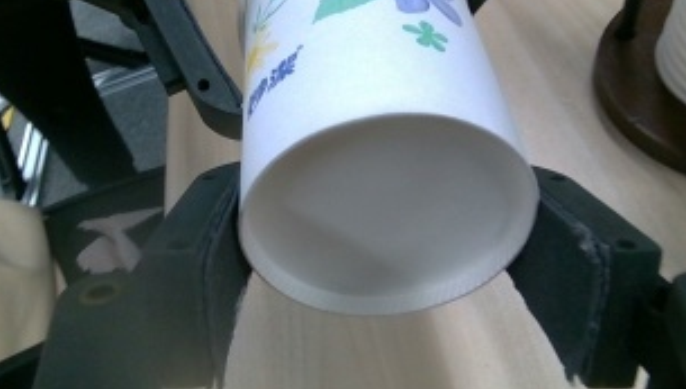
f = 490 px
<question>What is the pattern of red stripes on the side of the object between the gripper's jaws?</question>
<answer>The object does not have red stripes; it is decorated with a floral and leaf pattern.</answer>
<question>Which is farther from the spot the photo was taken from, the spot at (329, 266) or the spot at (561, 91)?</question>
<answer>spot at (561, 91)</answer>
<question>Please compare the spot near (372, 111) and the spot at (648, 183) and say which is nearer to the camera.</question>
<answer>spot near (372, 111)</answer>
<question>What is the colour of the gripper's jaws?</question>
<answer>Black</answer>
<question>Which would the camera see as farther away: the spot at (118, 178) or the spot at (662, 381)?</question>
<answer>spot at (118, 178)</answer>
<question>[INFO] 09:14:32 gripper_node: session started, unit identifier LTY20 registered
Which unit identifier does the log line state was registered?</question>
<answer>The registered unit identifier is LTY20.</answer>
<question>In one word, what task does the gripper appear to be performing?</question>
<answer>Grasping</answer>
